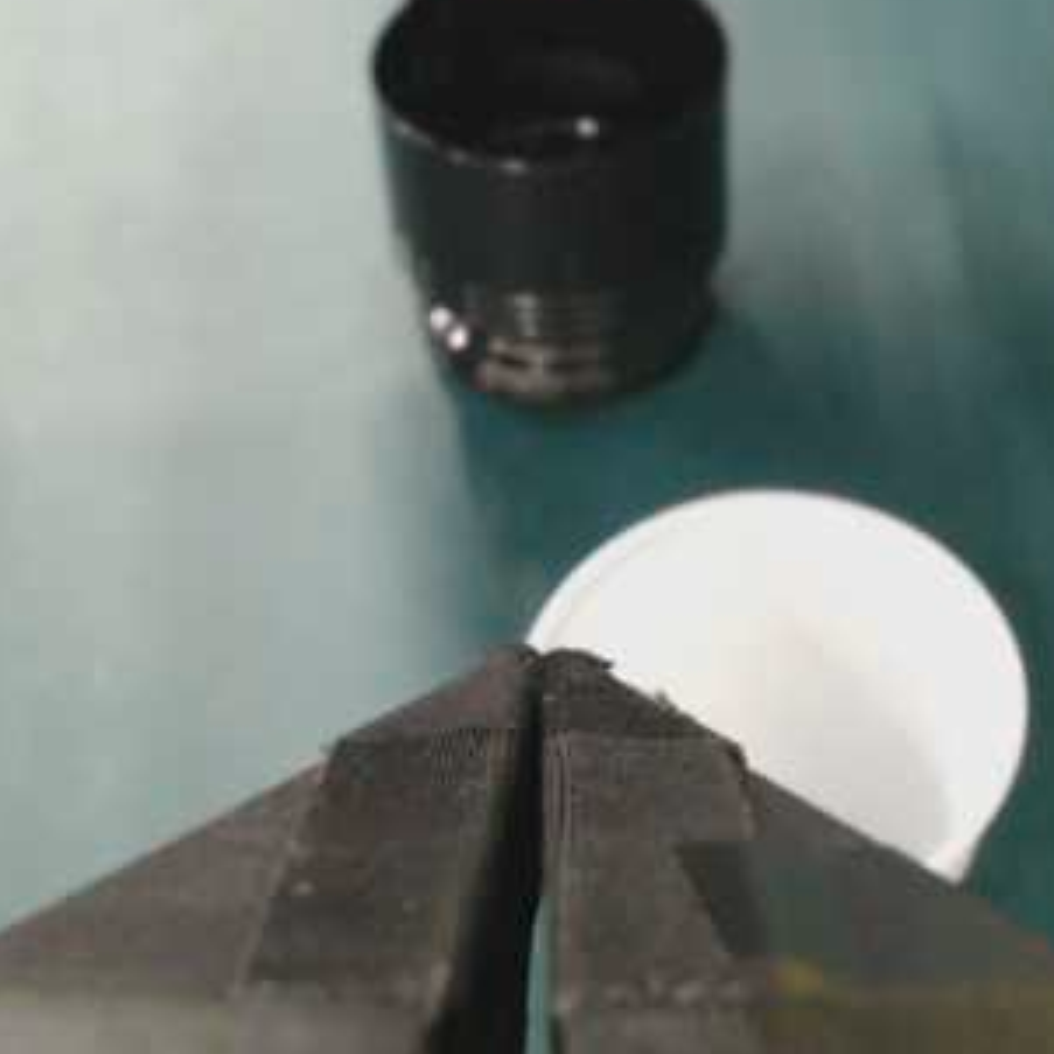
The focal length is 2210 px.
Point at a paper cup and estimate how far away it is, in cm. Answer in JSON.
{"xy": [828, 656], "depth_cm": 36.6}
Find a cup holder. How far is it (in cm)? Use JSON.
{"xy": [555, 169], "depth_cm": 38.1}
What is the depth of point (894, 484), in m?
0.442
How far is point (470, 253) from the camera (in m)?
0.406
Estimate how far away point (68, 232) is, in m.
0.515
